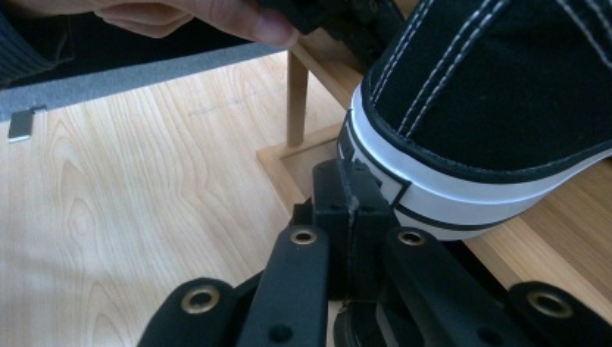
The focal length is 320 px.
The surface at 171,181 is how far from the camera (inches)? 13.5 inches
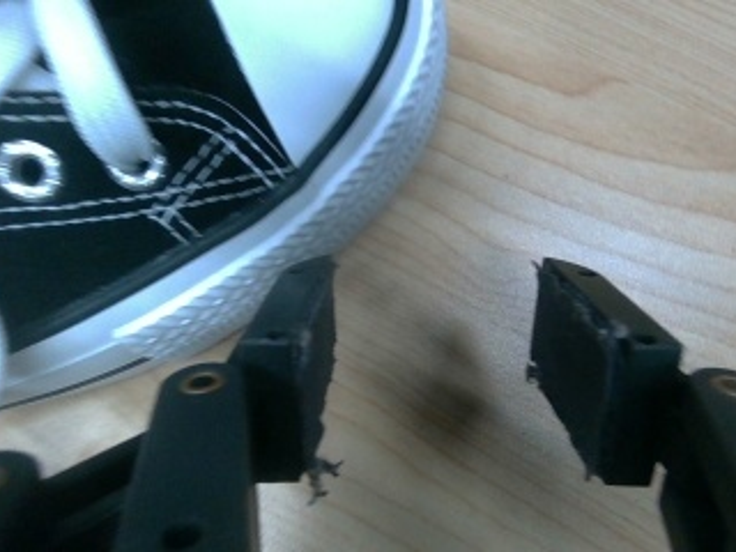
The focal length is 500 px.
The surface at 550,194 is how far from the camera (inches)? 5.4 inches
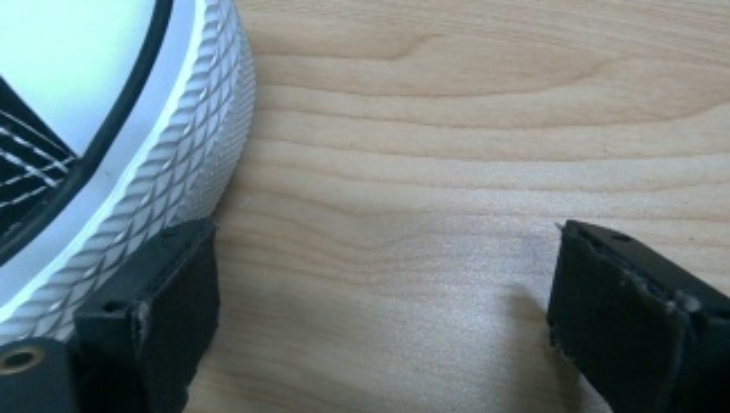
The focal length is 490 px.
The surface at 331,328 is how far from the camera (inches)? 4.0 inches
